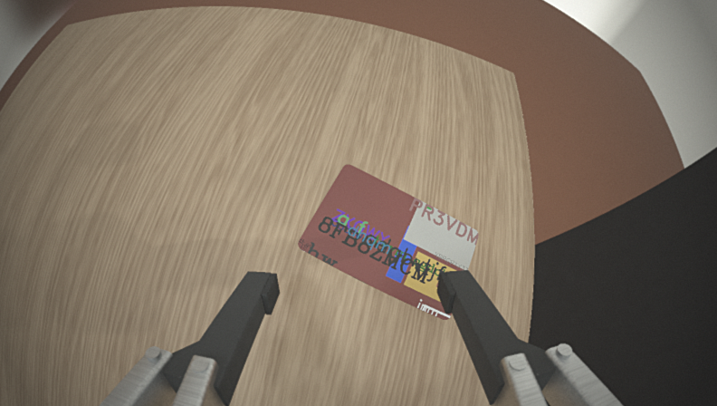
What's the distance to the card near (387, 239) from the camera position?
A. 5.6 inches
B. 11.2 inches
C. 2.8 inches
A. 5.6 inches
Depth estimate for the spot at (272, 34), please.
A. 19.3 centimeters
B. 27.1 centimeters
A. 19.3 centimeters
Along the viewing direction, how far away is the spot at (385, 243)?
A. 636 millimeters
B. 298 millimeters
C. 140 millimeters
C. 140 millimeters
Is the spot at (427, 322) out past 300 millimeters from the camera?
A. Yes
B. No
B. No
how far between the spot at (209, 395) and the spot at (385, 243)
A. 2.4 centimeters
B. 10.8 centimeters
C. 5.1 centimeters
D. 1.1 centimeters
B. 10.8 centimeters
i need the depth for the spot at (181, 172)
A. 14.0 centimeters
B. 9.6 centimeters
A. 14.0 centimeters
